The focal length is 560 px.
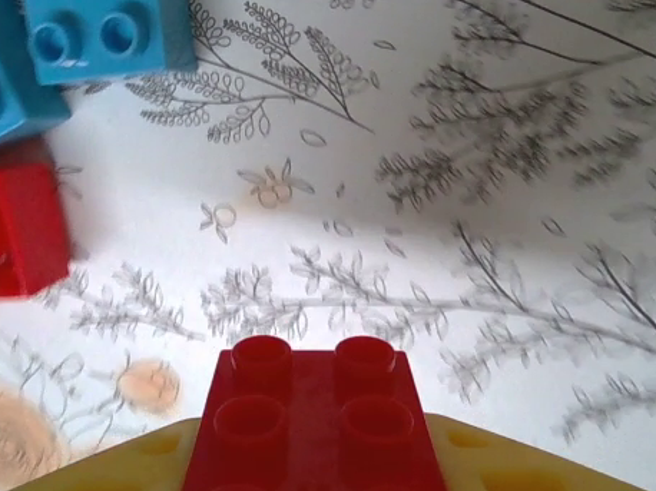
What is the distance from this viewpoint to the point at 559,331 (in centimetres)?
14.1

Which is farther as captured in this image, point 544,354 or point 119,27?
point 544,354

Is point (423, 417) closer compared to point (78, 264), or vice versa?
point (423, 417)

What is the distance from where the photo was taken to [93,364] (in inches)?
6.41

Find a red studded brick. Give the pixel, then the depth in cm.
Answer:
(314, 475), 6.6 cm

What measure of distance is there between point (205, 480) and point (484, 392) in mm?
99

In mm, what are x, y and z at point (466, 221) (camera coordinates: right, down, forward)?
(33, -6, 137)

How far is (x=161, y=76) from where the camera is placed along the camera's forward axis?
138 millimetres

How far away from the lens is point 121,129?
0.468 feet

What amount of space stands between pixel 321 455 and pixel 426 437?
0.057 ft

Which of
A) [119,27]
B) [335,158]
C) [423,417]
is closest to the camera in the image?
[423,417]

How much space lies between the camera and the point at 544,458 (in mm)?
75

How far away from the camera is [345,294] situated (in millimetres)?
146

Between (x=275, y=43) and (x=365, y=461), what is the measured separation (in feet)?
0.325

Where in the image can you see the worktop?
[529, 248]

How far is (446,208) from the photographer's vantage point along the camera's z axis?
13.7cm

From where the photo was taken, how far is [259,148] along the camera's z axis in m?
0.139

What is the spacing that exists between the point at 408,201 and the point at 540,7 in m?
0.052

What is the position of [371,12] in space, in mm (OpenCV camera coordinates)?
(10, -54, 127)
